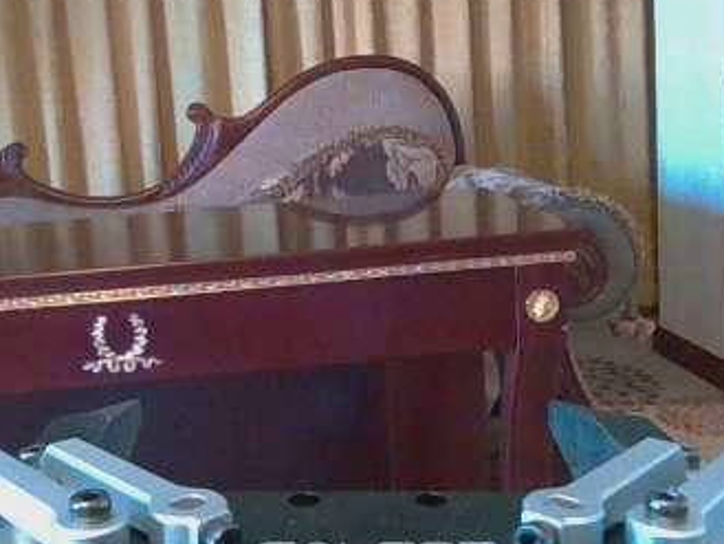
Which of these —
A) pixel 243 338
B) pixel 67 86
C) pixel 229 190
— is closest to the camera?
pixel 243 338

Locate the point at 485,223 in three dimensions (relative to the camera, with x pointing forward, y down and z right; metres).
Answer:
(1.180, -0.068, 0.165)

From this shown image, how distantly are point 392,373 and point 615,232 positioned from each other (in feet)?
2.187

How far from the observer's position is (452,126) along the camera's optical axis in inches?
107.10

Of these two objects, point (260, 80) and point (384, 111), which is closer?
point (384, 111)

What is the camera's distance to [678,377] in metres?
2.857

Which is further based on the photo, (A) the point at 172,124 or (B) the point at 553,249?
(A) the point at 172,124

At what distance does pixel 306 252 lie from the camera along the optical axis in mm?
1076

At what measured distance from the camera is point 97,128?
3.064m

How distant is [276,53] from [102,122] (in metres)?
0.686

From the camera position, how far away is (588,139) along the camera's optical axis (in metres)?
3.407

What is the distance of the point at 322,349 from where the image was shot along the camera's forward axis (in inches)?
43.47

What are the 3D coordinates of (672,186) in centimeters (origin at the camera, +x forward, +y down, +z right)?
(289.9, -28.9, 102.2)

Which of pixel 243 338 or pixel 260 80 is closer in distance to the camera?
pixel 243 338

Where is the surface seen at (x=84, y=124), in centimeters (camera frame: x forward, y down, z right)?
(305.3, -54.0, -101.3)

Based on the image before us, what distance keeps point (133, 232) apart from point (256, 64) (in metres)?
1.920

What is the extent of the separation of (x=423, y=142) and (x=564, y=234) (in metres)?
1.402

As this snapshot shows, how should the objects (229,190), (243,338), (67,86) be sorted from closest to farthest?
(243,338) → (229,190) → (67,86)

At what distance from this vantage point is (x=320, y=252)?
1.073 m

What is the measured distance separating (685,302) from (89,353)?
2300 millimetres

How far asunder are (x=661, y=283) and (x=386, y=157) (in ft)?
3.951

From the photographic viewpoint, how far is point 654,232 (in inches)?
135.59

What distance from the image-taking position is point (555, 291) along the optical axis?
1.134m
